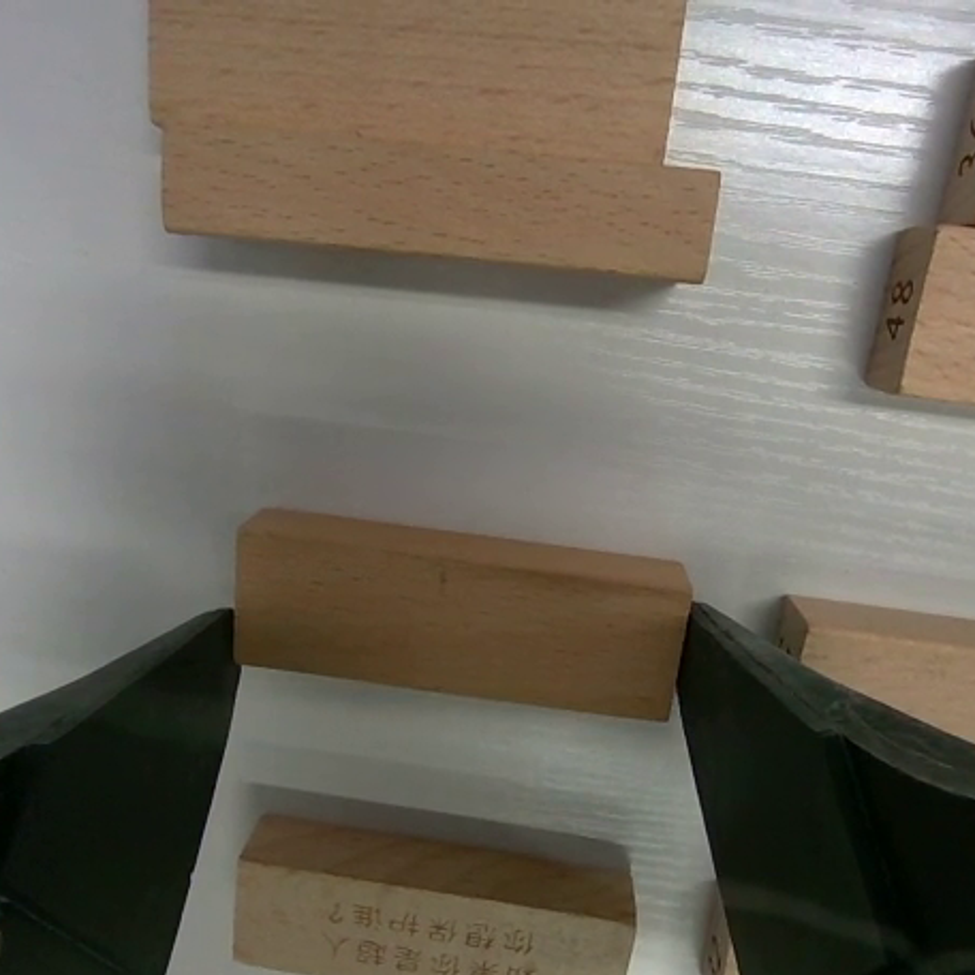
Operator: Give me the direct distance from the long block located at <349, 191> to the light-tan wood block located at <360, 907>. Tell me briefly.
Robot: Just about 5 inches.
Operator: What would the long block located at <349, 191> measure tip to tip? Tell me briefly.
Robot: I'd put the long block located at <349, 191> at 3 inches.
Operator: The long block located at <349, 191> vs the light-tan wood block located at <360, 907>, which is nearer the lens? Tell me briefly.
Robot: The long block is the nearer one.
